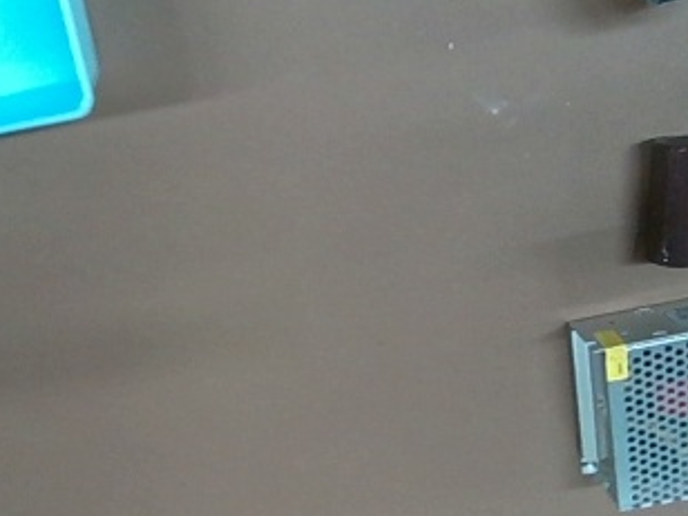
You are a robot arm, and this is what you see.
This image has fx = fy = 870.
camera to pixel (x=483, y=45) distance pls
Give it in cm. Reply in plain English.
It's roughly 43.3 centimetres from the lens.

distance camera pixel (x=211, y=1)
Give it in cm. Reply in plain English.
Roughly 41.1 centimetres.

Distance of pixel (x=555, y=119) from the lens (cm)? Reply in plain English.
I'd say 44.8 centimetres.

Would you say pixel (x=68, y=465) sits under 80 centimetres away from the camera? True or false?
true

Check whether the distance from the camera to pixel (x=23, y=184) is below 20 centimetres. True or false?
false

